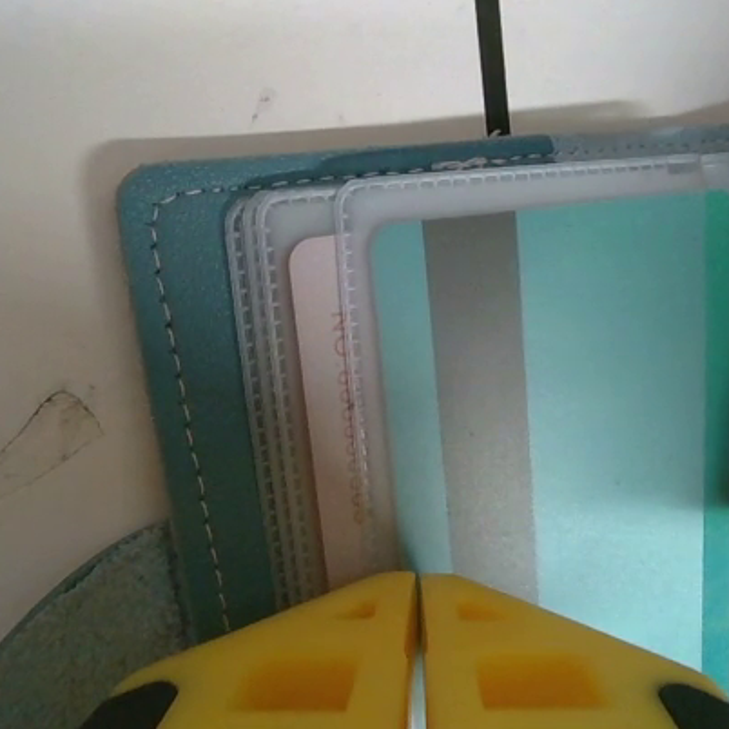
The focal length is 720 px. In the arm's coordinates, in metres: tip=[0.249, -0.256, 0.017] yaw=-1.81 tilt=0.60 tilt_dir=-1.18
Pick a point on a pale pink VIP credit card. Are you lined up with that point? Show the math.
Pale pink VIP credit card: at (312, 258)
Where the gripper would land if it went straight down: (387, 579)
Offset right in the picture ≈ -0.014 m
Offset up in the picture ≈ 0.045 m
Picture right, in the arm's axes = (cos(yaw), sin(yaw)) = (cos(-1.81), sin(-1.81)) = (-0.237, -0.972)
Picture up, in the arm's axes = (-sin(yaw), cos(yaw)) = (0.972, -0.237)
Move = offset right × picture right + offset up × picture up = -0.014 × (-0.237, -0.972) + 0.045 × (0.972, -0.237) = (0.047, 0.003) m
Goal = tip + move = (0.249, -0.256) + (0.047, 0.003) = (0.296, -0.253) m
Length of the move = √(0.047² + 0.003²) = 0.047 m
Lined up (within 0.02 m)? 0.047 ≥ 0.02, so no
